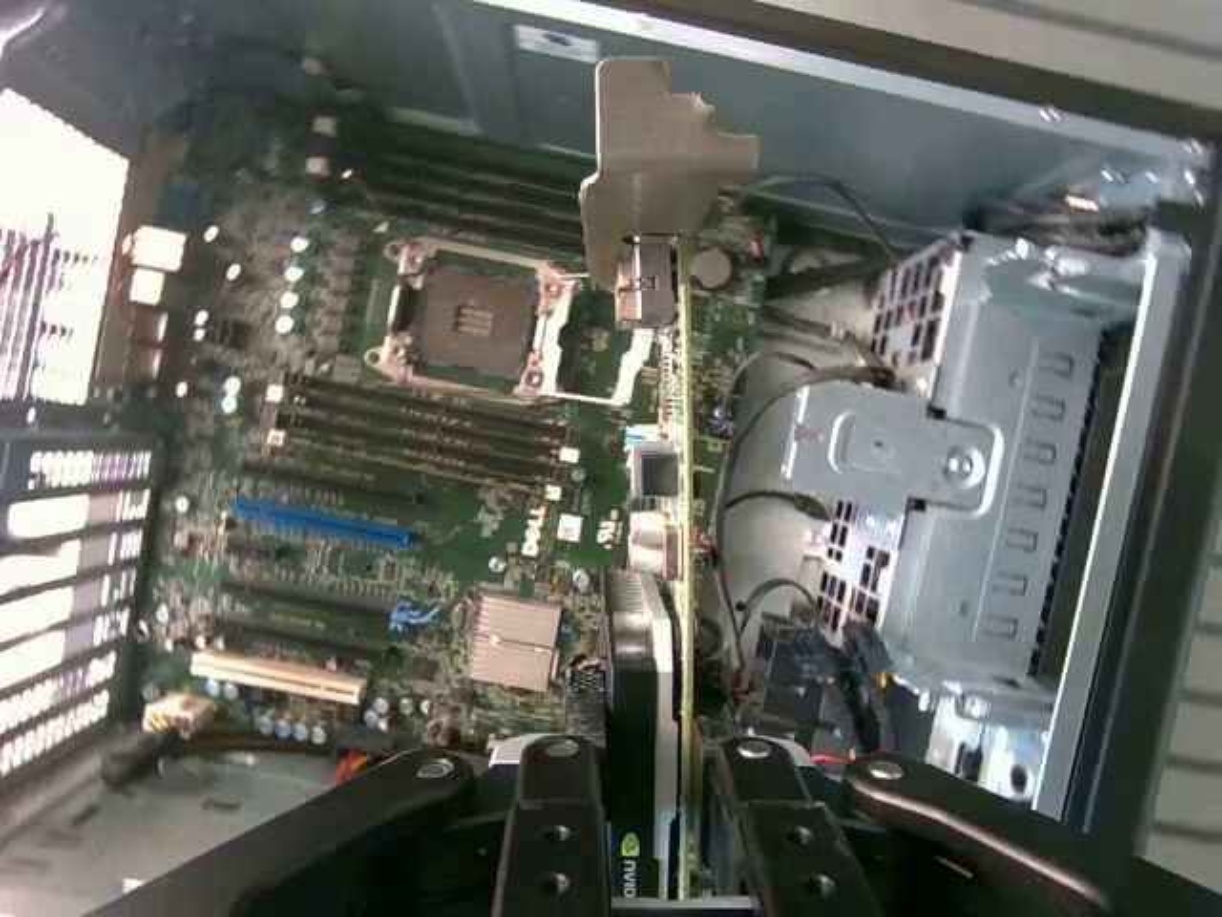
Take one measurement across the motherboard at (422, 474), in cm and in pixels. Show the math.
Physical size ≈ 30.7 cm
Endpoints: (380, 735), (477, 144)
Size in pixels = √((477 - 380)² + (735 - 144)²) = 599 px
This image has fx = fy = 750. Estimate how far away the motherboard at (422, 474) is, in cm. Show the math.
Distance from the camera = focal length · physical size / size in pixels = 750 · 30.7 / 599 = 38.4 cm
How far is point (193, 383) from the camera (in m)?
0.382
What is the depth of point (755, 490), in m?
0.403
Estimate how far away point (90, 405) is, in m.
0.345
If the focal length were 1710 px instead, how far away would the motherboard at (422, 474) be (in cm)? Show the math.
Distance from the camera = focal length · physical size / size in pixels = 1710 · 30.7 / 599 = 87.6 cm
